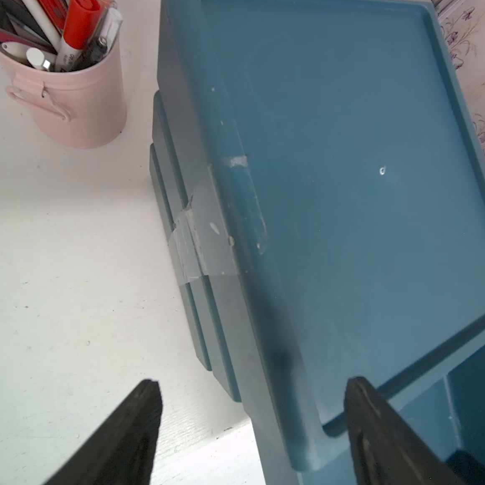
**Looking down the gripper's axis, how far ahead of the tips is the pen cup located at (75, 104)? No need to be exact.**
19 centimetres.

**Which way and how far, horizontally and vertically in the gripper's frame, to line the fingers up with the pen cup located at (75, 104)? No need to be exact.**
Left 15 centimetres, then up 7 centimetres.

